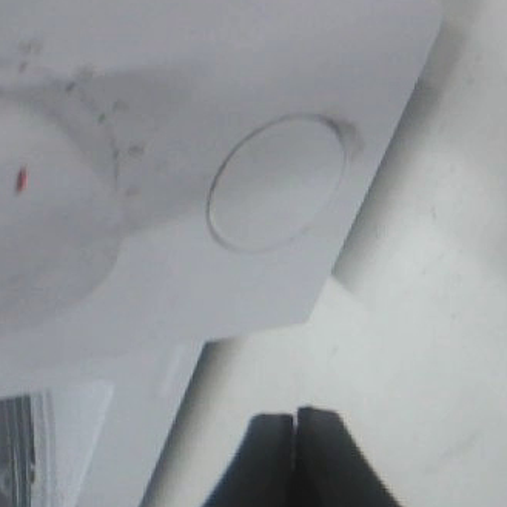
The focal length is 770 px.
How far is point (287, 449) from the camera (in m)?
0.102
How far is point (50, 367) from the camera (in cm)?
16.3
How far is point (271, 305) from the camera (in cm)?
19.4
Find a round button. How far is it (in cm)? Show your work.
Position in the image: (278, 184)
Edges: (211, 232), (340, 136)
Apparent span = sqrt((340 - 211)^2 + (232 - 136)^2) = 161 px
Real span: about 3.5 cm
Depth = focal length * real span / apparent span = 770 * 3.5 / 161 = 16.7 cm
